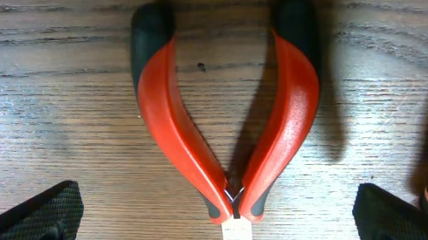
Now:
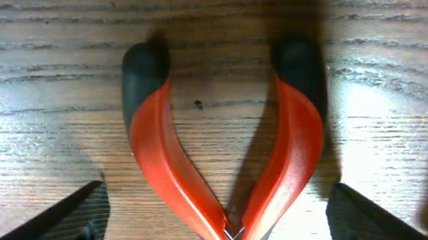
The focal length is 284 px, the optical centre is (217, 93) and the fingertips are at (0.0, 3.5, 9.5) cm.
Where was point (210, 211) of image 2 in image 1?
[213, 172]
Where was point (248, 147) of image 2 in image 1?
[248, 109]
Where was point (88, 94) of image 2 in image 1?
[98, 56]
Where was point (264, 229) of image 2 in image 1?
[263, 188]
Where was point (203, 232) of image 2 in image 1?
[205, 190]
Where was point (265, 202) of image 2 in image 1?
[264, 160]
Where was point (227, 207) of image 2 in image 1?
[228, 170]
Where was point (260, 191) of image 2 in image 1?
[260, 151]
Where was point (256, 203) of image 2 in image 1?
[256, 163]
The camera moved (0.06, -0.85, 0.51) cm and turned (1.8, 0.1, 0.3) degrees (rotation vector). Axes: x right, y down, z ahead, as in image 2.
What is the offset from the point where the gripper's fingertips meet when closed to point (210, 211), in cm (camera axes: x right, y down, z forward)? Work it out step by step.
Match in image 1: (213, 172)
Lens distortion: small
Corrected for the turn = (213, 172) rotated by (-1.8, -0.1, -0.3) degrees = (213, 182)
Disparity in y = 182 − 211 = -29 px
Pixels from centre = 182 − 93 = 89 px
Depth = (focal length × move down − pixels from centre × move ahead) / disparity = (284 × (-0.85) − 89 × 0.51) / (-29) = (-241.4 − 45.39) / (-29) = -286.79 / (-29) = 9.9 cm
Right of the camera = (x − centre x) × depth / focal length = (210 − 217) × 9.9 / 284 = -0.2 cm
Down from the camera = (y − centre y) × depth / focal length = (211 − 93) × 9.9 / 284 = 4.1 cm
From the fingertips = (right, down, depth) − fingertips = (-0.2, 4.1, 9.9) − (0.0, 3.5, 9.5) = (-0.2, 0.6, 0.4) cm
Between the fingers? yes
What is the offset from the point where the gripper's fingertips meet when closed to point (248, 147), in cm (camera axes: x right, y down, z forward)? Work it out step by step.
Match in image 1: (248, 109)
Lens distortion: small
Corrected for the turn = (248, 109) rotated by (-1.8, -0.1, -0.3) degrees = (248, 118)
Disparity in y = 118 − 147 = -29 px
Pixels from centre = 118 − 93 = 25 px
Depth = (focal length × move down − pixels from centre × move ahead) / disparity = (284 × (-0.85) − 25 × 0.51) / (-29) = (-241.4 − 12.75) / (-29) = -254.15 / (-29) = 8.8 cm
Right of the camera = (x − centre x) × depth / focal length = (248 − 217) × 8.8 / 284 = 1.0 cm
Down from the camera = (y − centre y) × depth / focal length = (147 − 93) × 8.8 / 284 = 1.7 cm
From the fingertips = (right, down, depth) − fingertips = (1.0, 1.7, 8.8) − (0.0, 3.5, 9.5) = (1.0, -1.8, -0.7) cm
Between the fingers? no
